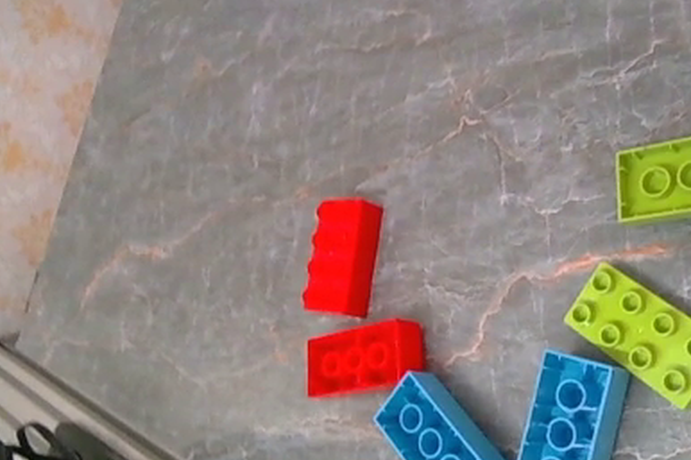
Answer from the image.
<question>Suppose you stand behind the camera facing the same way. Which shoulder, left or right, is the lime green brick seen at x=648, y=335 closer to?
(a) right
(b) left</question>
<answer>a</answer>
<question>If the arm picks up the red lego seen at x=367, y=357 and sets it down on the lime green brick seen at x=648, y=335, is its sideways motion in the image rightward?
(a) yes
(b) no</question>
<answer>a</answer>
